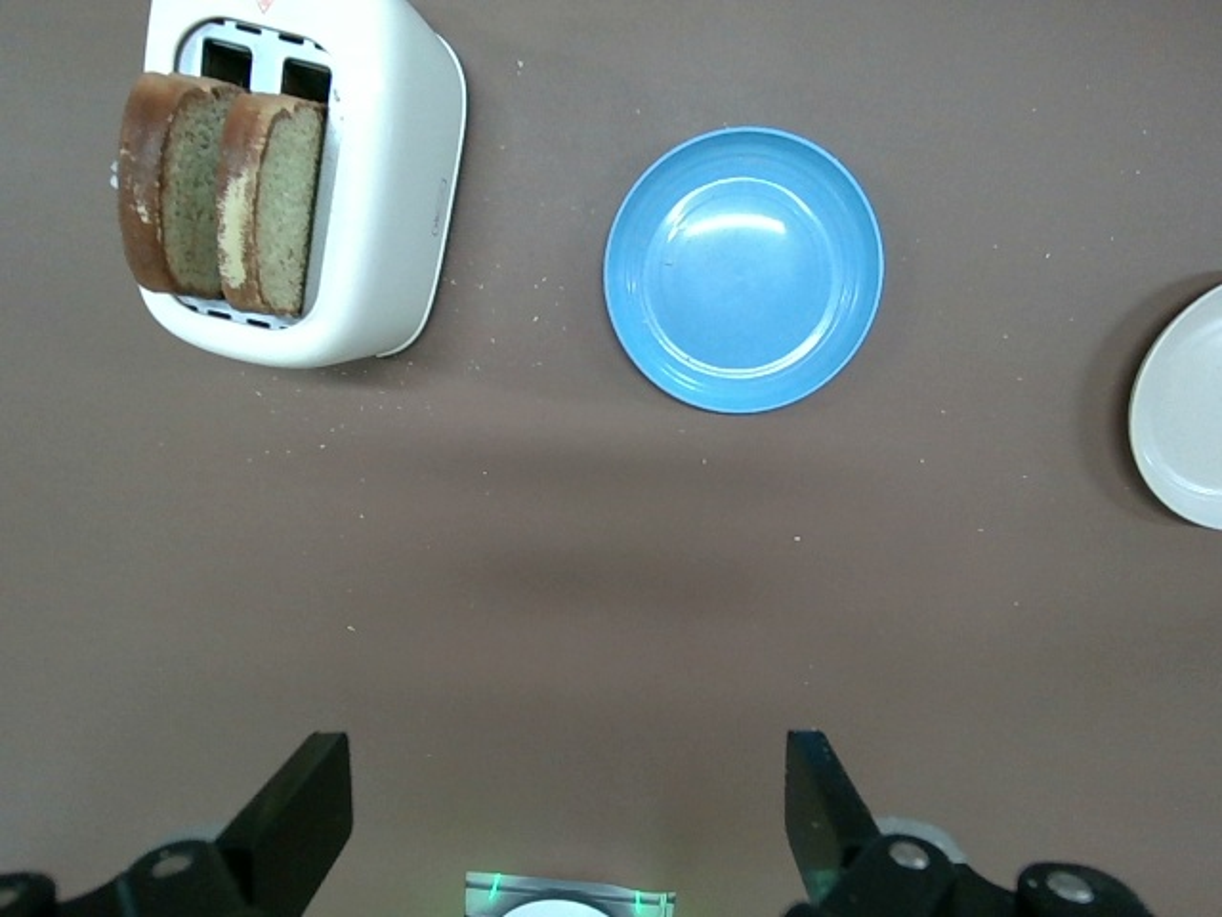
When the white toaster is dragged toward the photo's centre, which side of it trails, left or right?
Left.

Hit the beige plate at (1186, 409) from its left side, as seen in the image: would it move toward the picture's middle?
No.

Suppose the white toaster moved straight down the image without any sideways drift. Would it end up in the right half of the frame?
No.

